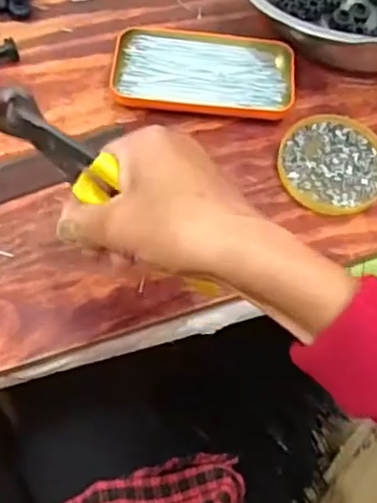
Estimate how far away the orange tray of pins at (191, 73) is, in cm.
53.4
